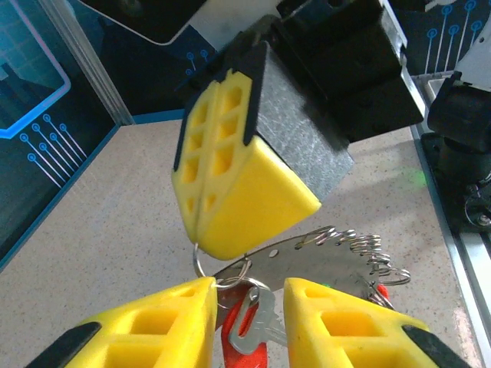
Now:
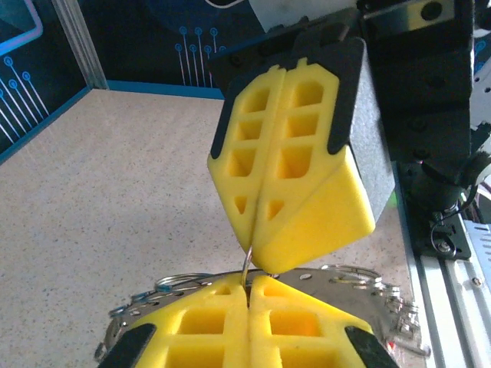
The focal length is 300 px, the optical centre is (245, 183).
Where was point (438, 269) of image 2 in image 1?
[481, 244]
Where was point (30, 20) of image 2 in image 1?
[59, 78]
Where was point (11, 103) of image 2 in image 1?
[54, 153]
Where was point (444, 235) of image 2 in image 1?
[482, 208]
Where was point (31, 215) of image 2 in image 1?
[81, 249]
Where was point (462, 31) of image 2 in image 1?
moved
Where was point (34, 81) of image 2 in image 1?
[70, 130]
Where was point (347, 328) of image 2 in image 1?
on the gripper
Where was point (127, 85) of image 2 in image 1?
[150, 116]
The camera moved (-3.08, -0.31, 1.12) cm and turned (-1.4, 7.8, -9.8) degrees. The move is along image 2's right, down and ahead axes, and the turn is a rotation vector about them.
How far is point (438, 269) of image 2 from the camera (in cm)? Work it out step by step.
Same point in image 1: (481, 244)
Lens distortion: small
With the camera's turn undone = (481, 244) rotated by (1.4, -7.8, 9.8) degrees = (409, 264)
Parallax in x = 409 - 438 = -29 px
Pixels from centre = 409 - 245 = 164 px
Depth = (focal length * move right - pixels from centre * move ahead) / parallax = (300 * (-3.08) - 164 * 1.12) / (-29) = (-924 - 183.68) / (-29) = -1107.68 / (-29) = 38.2 cm
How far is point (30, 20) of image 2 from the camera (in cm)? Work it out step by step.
Same point in image 1: (59, 78)
Lens distortion: small
With the camera's turn undone = (59, 78) rotated by (1.4, -7.8, 9.8) degrees = (19, 22)
Parallax in x = 19 - 30 = -11 px
Pixels from centre = 19 - 245 = -226 px
Depth = (focal length * move right - pixels from centre * move ahead) / parallax = (300 * (-3.08) - (-226) * 1.12) / (-11) = (-924 - (-253.12)) / (-11) = -670.88 / (-11) = 61.0 cm
